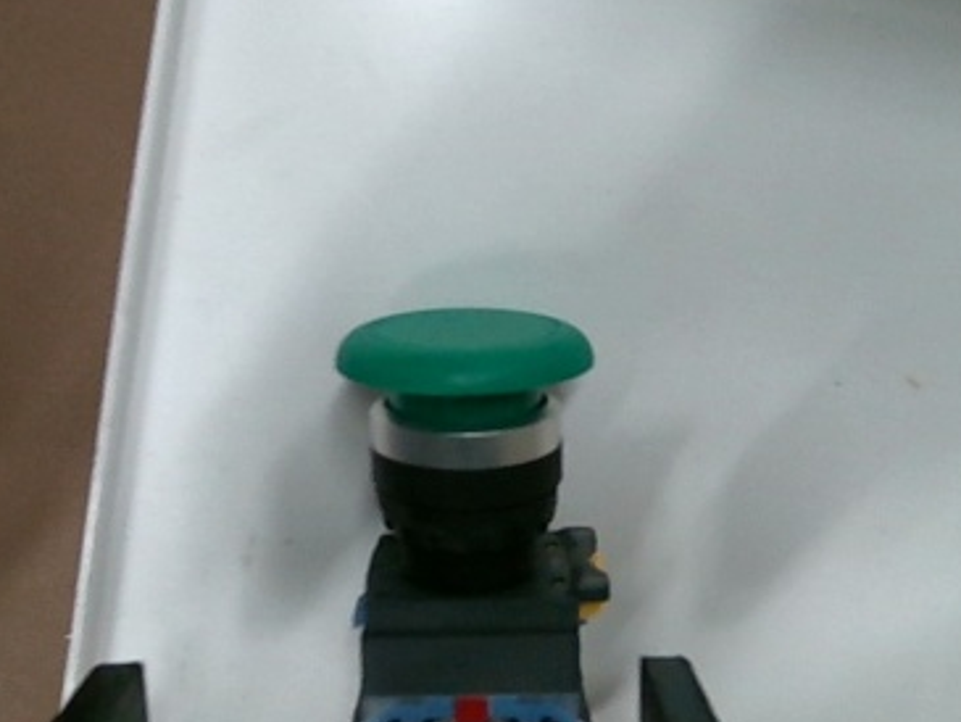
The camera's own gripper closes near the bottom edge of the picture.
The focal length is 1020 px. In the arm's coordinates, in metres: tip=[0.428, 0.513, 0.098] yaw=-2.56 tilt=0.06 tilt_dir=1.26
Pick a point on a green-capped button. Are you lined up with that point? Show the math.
Green-capped button: pixel (462, 554)
Spot straight below the gripper: (396, 671)
Gap right in the image ≈ 0.010 m
Gap up in the image ≈ 0.016 m
Image right, in the arm's axes = (cos(yaw), sin(yaw)) = (cos(-2.56), sin(-2.56)) = (-0.836, -0.549)
Image up, in the arm's axes = (-sin(yaw), cos(yaw)) = (0.549, -0.836)
Move = gap right × image right + gap up × image up = 0.010 × (-0.836, -0.549) + 0.016 × (0.549, -0.836) = (0.000, -0.019) m
Target = tip + move = (0.428, 0.513) + (0.000, -0.019) = (0.428, 0.494) m
Distance to move = √(0.000² + (-0.019)²) = 0.019 m
Lined up (within 0.02 m)? 0.019 < 0.02, so yes
